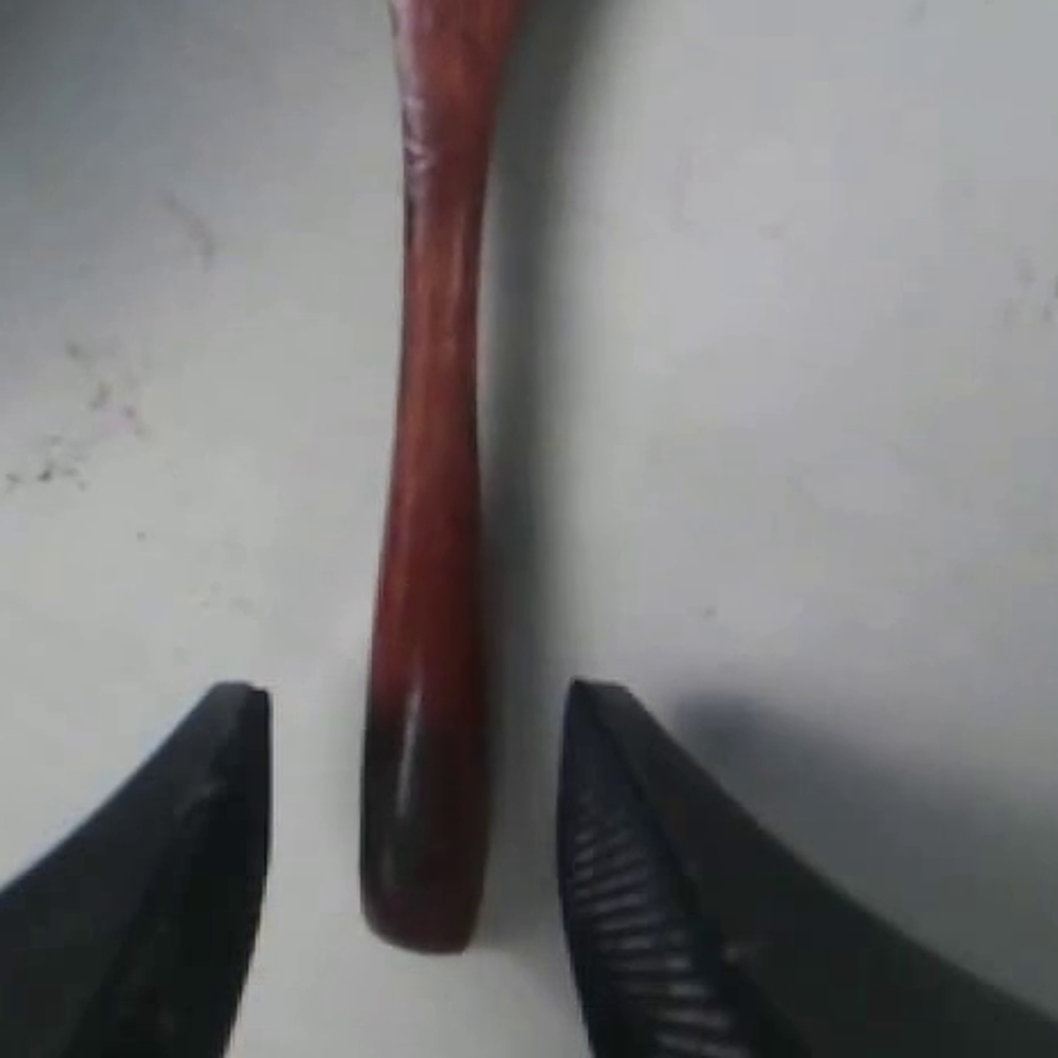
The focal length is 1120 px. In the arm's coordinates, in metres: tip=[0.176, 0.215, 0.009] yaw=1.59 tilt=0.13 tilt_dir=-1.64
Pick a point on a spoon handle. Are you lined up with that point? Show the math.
Spoon handle: at (457, 10)
Where the gripper would land: (430, 711)
Error right in the image: about -0.001 m
Error up in the image: about 0.075 m
Image right, in the arm's axes = (cos(yaw), sin(yaw)) = (cos(1.59), sin(1.59)) = (-0.019, 1.000)
Image up, in the arm's axes = (-sin(yaw), cos(yaw)) = (-1.000, -0.019)
Move = error right * image right + error up * image up = -0.001 * (-0.019, 1.000) + 0.075 * (-1.000, -0.019) = (-0.075, -0.002) m
New position = tip + move = (0.176, 0.215) + (-0.075, -0.002) = (0.101, 0.213) m
Length of the move = sqrt((-0.075)^2 + (-0.002)^2) = 0.075 m
Lined up (within 0.02 m)? 0.075 >= 0.02, so no
